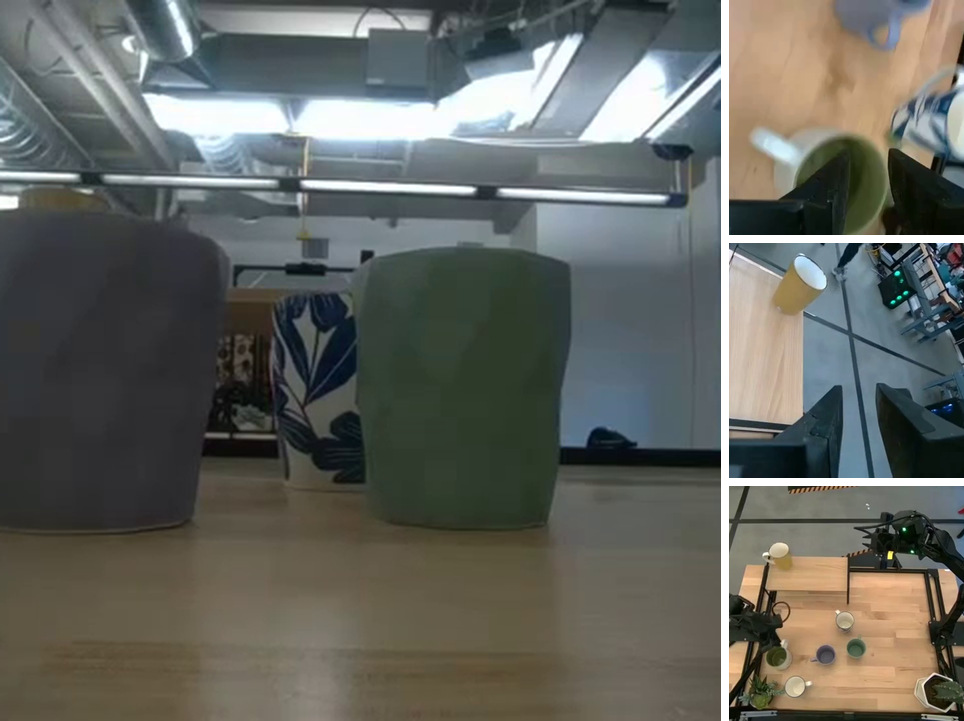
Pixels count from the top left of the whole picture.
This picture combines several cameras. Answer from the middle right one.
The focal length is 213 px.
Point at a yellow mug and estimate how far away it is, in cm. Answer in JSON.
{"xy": [797, 283], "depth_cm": 45.7}
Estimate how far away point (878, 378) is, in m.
2.426
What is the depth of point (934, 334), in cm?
355.6
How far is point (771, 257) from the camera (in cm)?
213.9
